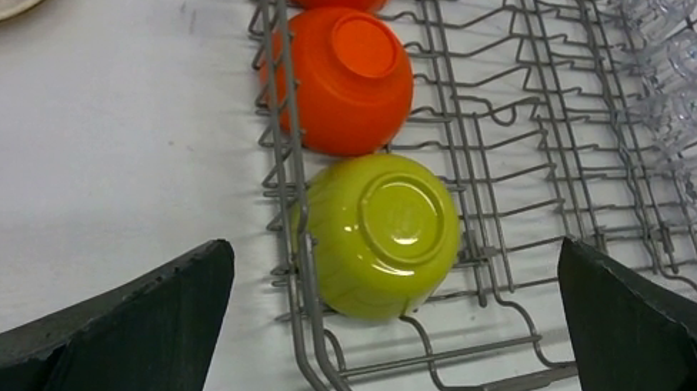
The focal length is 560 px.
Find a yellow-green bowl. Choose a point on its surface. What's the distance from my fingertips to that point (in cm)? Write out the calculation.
Where the fingertips would meet: at (389, 271), depth ≈ 14.8 cm
Yellow-green bowl: at (384, 219), depth ≈ 33.6 cm
Ahead = object depth - fingertip depth = 33.6 - 14.8 = 18.8 cm
Right of the fingertips ≈ -1.3 cm
Down from the fingertips ≈ -0.1 cm
Distance = sqrt(ahead^2 + right^2 + down^2) = sqrt(18.8^2 + (-1.3)^2 + (-0.1)^2) = 18.8 cm
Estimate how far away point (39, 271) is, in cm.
29.8
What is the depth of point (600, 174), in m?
0.51
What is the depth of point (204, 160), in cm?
35.7
